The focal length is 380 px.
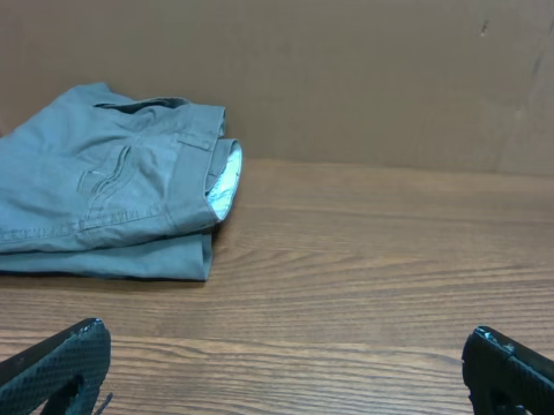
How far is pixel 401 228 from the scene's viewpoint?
456 millimetres

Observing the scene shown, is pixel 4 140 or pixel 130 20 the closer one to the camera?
pixel 4 140

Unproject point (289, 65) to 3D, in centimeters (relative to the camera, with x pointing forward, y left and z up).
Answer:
(54.4, -1.8, 20.7)

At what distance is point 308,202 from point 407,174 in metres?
0.200

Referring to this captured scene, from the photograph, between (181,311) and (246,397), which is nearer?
(246,397)

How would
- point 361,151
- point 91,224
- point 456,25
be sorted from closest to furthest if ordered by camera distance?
point 91,224 < point 456,25 < point 361,151

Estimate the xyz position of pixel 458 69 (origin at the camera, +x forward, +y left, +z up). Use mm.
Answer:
(542, -269, 204)

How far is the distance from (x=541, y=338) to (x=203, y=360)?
0.945 ft

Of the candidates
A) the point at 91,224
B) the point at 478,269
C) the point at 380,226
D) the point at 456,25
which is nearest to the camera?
the point at 91,224

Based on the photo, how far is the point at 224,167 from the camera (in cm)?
50.2

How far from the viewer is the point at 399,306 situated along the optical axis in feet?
1.121

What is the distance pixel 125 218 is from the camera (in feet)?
1.076

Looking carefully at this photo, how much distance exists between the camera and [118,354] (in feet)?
0.934

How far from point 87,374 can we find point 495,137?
667 millimetres

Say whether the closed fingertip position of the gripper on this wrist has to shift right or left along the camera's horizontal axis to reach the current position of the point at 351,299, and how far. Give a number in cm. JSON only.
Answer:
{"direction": "right", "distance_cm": 6.7}

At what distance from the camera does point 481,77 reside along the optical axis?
547 millimetres

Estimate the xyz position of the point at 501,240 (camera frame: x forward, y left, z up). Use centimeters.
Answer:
(44.7, -27.6, -4.0)

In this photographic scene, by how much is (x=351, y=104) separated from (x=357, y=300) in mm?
336

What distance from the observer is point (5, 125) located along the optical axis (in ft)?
1.995

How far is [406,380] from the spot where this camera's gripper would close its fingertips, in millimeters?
225

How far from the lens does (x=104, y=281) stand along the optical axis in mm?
351

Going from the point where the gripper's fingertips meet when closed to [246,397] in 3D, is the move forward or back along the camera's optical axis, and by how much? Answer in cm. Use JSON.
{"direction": "forward", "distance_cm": 16.4}

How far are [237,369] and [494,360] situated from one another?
0.751ft

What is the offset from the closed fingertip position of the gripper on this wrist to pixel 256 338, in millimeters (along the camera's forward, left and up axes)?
(208, 19, -72)

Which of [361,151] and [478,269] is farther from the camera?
[361,151]

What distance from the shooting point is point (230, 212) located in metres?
0.470

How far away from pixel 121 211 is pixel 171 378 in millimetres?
148
